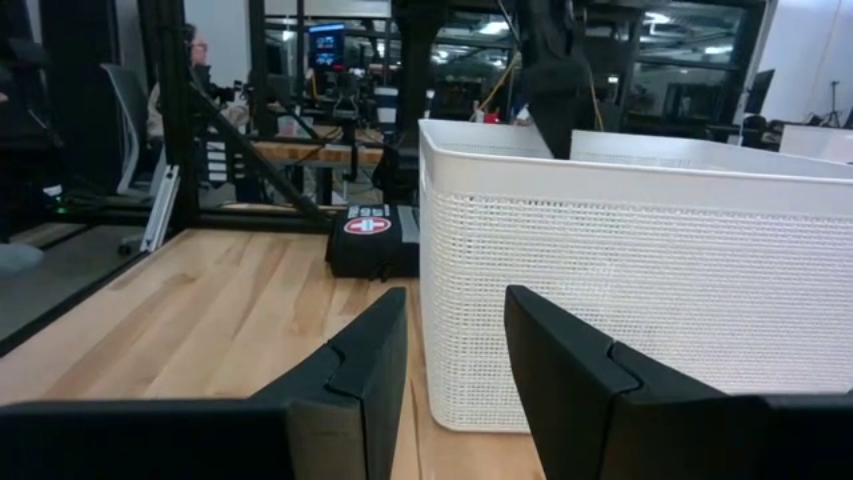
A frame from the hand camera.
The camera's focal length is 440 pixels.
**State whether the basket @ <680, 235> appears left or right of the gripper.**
Pretty sure it's right.

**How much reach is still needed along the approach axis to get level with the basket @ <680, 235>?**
I'd say 4.8 inches.

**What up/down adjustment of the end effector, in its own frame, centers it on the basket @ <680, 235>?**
It's 1.0 inches down.

